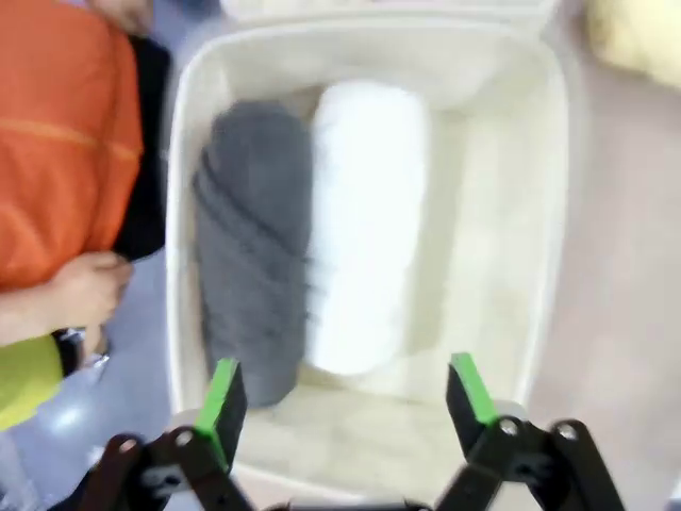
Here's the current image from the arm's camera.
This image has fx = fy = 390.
<question>What distance separates the point at (116, 424) from the camera? Report lengths in m. Roughly is fine. Use a full sentence.</question>
<answer>Relative to the camera, the point at (116, 424) sits at a depth of 1.57 m.</answer>
<question>Who's farther from the camera here, the point at (586, 476) or the point at (633, 142)? Use a full sentence.</question>
<answer>Between the point at (633, 142) and the point at (586, 476), the one that lies farther from the camera is the point at (633, 142).</answer>
<question>The point at (140, 430) — depth? Report lengths in m. Roughly is fine. Use a full sentence.</question>
<answer>The z-distance from the camera to the point at (140, 430) is 1.53 m.</answer>
<question>Is the point at (233, 85) nearer to the camera than the point at (474, 284), or the other way round? Use a full sentence.</question>
<answer>In the depth comparison of the point at (474, 284) and the point at (233, 85), the closer one is the point at (233, 85).</answer>
<question>What is the Euclidean distance between the point at (116, 424) and the point at (474, 284)? Report lengths in m. Roughly is fine. Use a full sentence.</question>
<answer>In the real scene, the point at (116, 424) and the point at (474, 284) are separated by 1.92 m, point to point.</answer>
